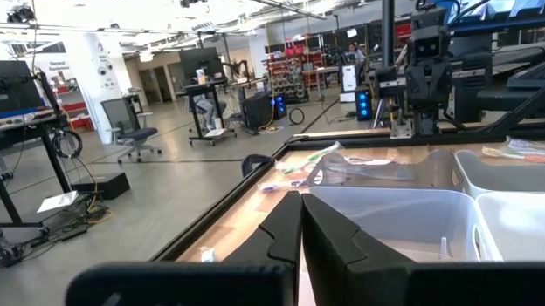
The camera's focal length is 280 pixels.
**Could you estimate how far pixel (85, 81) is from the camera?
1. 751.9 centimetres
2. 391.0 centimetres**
2.

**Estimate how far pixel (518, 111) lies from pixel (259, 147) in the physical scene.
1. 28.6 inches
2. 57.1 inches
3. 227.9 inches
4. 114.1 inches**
4.

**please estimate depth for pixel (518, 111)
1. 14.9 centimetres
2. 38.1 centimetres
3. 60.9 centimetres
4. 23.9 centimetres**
3.

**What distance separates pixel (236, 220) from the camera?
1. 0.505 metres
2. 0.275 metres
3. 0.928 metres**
1.

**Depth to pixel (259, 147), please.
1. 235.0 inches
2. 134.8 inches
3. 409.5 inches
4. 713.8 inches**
2.

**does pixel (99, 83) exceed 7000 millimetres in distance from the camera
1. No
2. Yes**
1.

